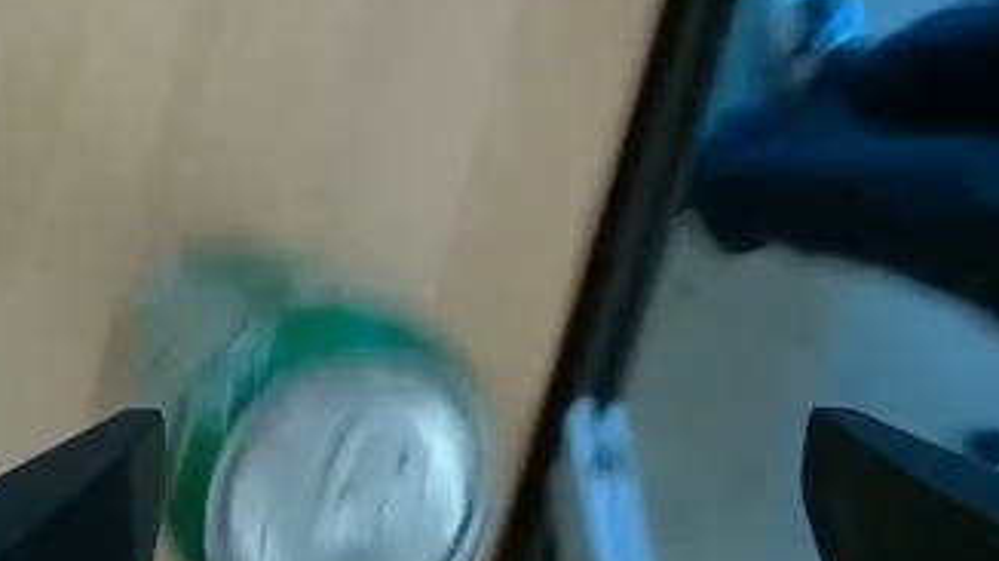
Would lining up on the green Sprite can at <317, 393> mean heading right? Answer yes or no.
No.
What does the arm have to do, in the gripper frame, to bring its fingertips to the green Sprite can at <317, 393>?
0.022 metres to the left, then 0.026 metres down, then 0.065 metres forward.
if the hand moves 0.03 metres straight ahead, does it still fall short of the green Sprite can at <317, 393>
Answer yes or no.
Yes.
